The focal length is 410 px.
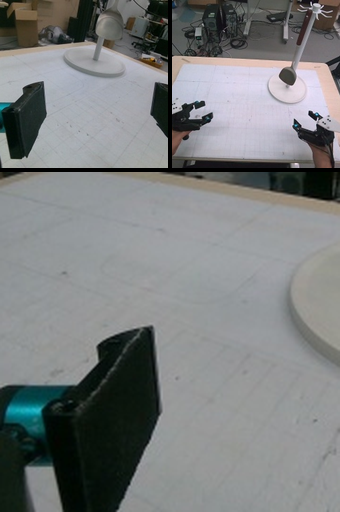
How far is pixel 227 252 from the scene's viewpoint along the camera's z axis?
0.404m

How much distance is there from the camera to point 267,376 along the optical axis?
0.857 ft

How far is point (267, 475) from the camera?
0.676ft

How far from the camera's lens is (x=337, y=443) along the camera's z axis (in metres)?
0.212

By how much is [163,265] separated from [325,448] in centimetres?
24.6

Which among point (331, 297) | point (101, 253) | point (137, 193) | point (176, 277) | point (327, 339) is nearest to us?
point (327, 339)

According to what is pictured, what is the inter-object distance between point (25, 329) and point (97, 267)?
10.0 centimetres

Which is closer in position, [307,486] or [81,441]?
[81,441]

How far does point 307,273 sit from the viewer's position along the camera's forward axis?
0.332 meters

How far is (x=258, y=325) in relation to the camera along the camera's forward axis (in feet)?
0.998

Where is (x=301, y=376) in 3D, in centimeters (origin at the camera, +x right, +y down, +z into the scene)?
(8.5, 2.3, 25.6)

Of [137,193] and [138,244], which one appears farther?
[137,193]

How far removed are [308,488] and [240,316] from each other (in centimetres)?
15.4

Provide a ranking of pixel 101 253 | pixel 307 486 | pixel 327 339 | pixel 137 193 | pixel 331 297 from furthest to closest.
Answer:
pixel 137 193 > pixel 101 253 > pixel 331 297 > pixel 327 339 > pixel 307 486

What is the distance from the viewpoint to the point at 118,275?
39.8 cm

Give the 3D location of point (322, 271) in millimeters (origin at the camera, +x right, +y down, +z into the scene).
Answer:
(128, -60, 331)

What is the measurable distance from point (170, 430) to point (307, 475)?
0.081m

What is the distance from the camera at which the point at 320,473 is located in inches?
7.90

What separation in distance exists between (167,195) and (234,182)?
7.384ft

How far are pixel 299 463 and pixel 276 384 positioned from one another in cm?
6.0

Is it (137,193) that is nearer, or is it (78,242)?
(78,242)

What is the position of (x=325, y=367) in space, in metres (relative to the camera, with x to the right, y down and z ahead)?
(0.102, 0.017, 0.258)

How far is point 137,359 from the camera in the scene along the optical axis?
0.314ft
